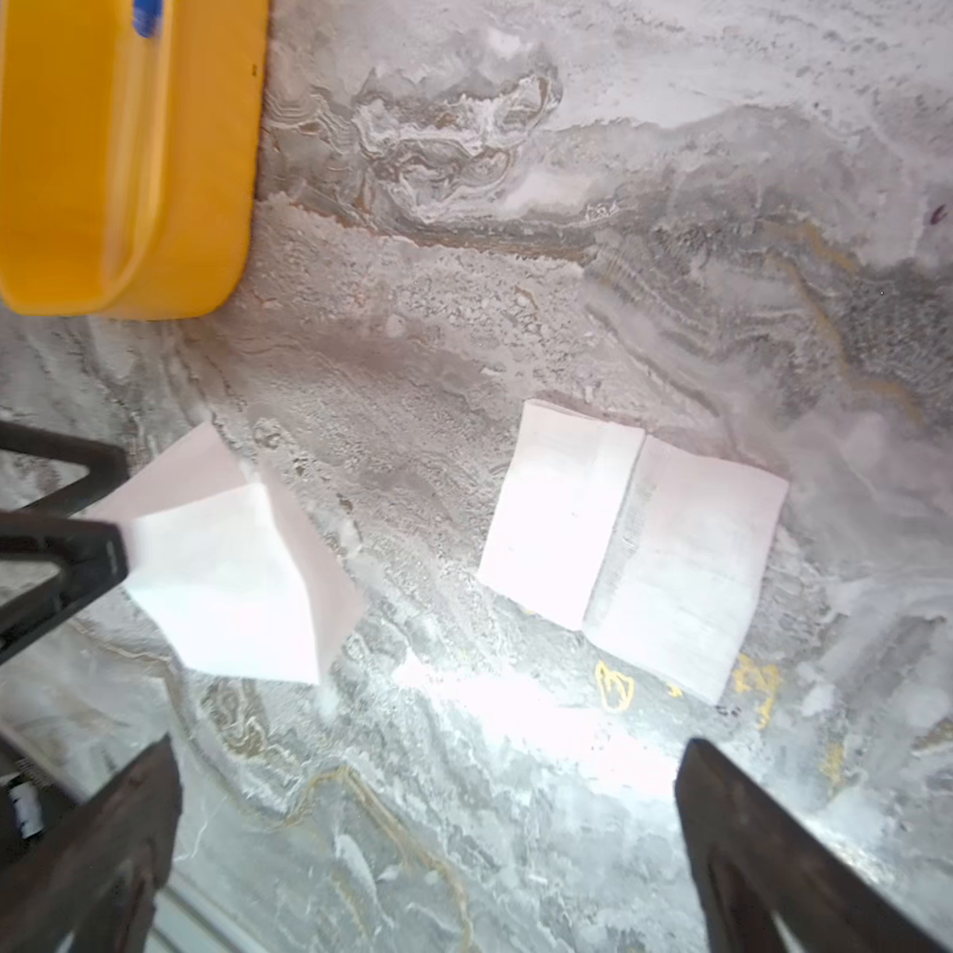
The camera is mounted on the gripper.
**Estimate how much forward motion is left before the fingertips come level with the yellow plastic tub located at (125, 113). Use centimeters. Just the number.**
34.8

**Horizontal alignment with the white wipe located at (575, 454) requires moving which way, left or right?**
right

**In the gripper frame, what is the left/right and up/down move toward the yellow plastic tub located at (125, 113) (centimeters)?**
19.7 left, then 12.5 up

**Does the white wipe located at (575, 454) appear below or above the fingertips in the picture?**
Above.

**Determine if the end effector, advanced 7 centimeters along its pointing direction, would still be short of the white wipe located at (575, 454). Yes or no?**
Yes.

